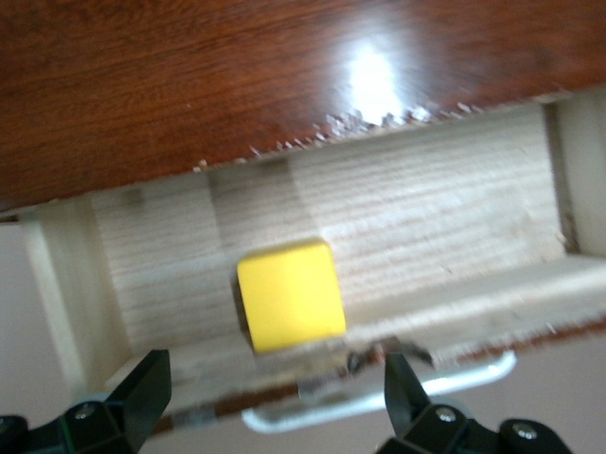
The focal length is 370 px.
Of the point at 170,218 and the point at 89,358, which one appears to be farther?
the point at 170,218

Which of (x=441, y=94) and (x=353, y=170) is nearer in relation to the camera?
(x=441, y=94)

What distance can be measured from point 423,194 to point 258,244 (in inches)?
4.35

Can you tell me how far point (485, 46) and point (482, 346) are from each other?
134 mm

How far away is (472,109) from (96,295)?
0.219 m

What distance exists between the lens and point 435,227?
0.779 feet

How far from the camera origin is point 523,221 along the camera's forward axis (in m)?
0.240

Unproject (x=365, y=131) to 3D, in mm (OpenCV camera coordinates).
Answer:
(24, -39, 147)

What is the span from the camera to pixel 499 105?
147 millimetres

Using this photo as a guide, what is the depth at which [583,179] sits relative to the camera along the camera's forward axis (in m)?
0.227

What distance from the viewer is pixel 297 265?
189 mm

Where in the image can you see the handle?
[379, 396]

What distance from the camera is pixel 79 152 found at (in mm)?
144

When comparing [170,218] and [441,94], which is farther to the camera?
[170,218]

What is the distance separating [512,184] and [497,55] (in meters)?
0.116

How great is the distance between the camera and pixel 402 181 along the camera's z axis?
0.235 m

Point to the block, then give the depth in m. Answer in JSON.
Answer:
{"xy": [289, 296], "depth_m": 0.189}

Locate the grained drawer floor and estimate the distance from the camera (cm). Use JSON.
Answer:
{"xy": [426, 227], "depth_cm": 23.7}

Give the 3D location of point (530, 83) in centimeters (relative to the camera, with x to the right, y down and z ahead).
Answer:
(9.1, -5.9, 14.7)

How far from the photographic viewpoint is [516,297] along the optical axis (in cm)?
20.4
